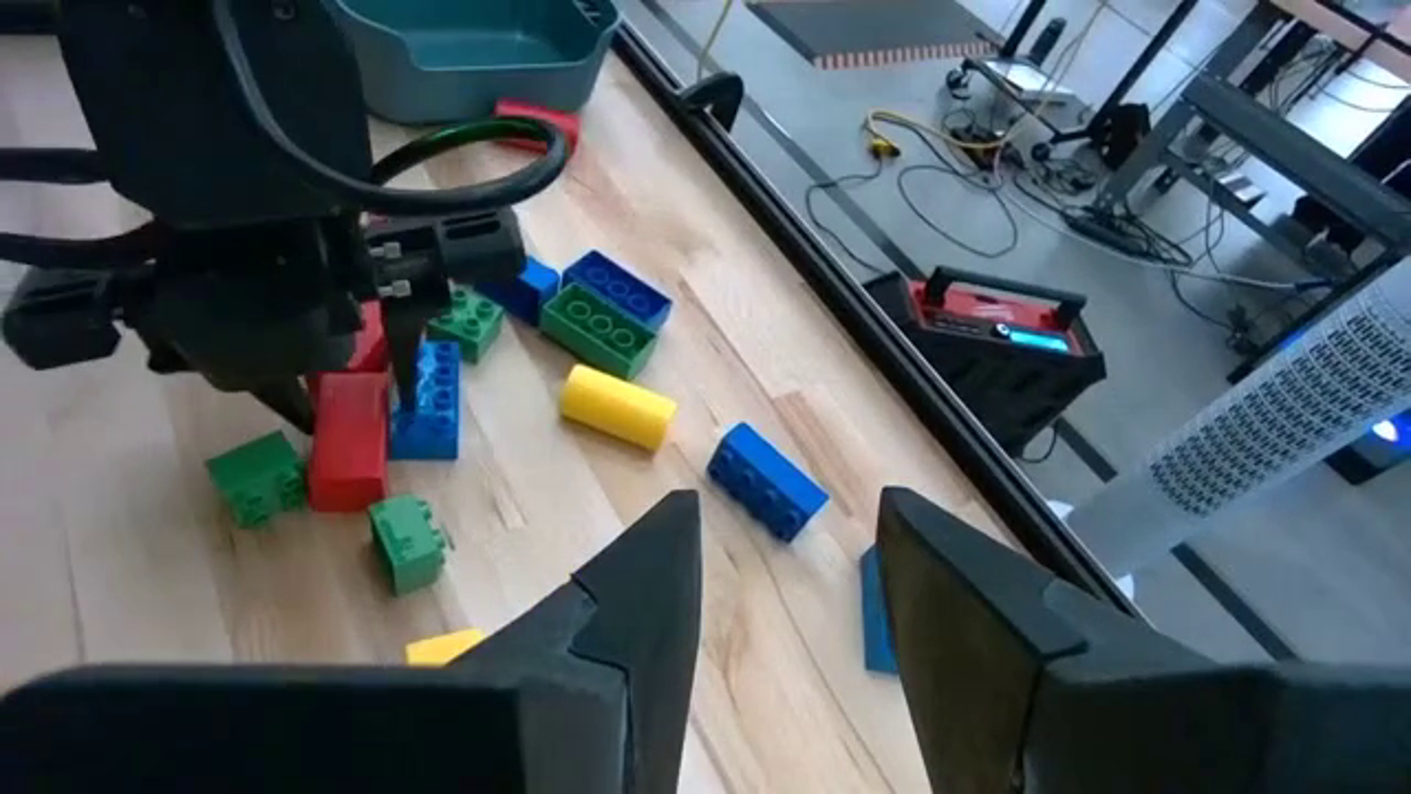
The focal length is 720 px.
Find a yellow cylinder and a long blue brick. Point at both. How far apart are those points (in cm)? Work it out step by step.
Yellow cylinder: pixel (614, 406), depth ≈ 39.2 cm
Long blue brick: pixel (757, 475), depth ≈ 38.6 cm
Gap across the image ≈ 8.6 cm
Depth gap = 39.2 − 38.6 = 0.6 cm
Straight-line distance = √(gap across the image² + depth gap²) = √(8.6² + 0.6²) = 8.6 cm
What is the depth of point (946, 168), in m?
2.842
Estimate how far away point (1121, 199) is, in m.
3.031
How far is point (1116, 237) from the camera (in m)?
2.869
